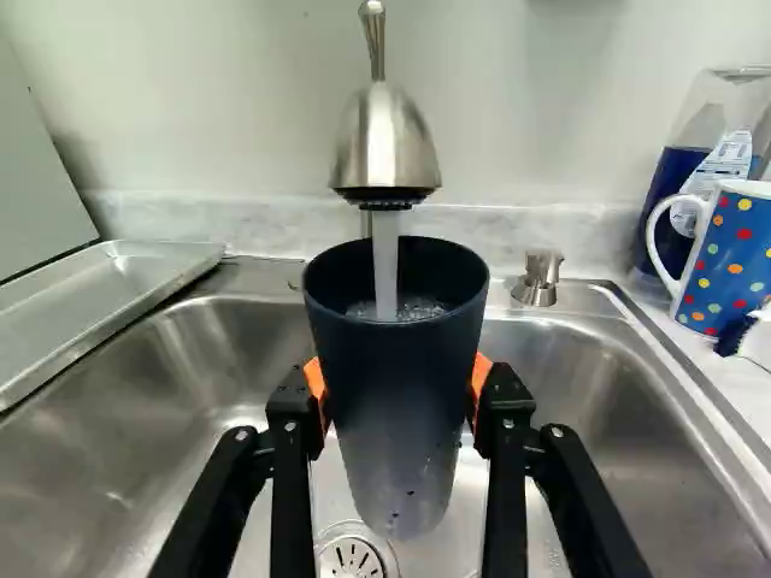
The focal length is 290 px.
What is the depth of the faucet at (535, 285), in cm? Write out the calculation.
Real span ≈ 6.8 cm
Edge pixels: (532, 305), (541, 249)
Span in the image = √((541 - 532)² + (305 - 249)²) = 57 px
Distance = focal length · real span / span in the image = 290 · 6.8 / 57 = 34.6 cm
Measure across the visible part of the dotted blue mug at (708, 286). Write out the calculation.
Real span ≈ 13.5 cm
Edge pixels: (708, 200), (708, 335)
Span in the image = 335 - 200 = 135 px
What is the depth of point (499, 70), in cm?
33.5
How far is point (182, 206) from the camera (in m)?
0.46
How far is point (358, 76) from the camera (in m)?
0.36
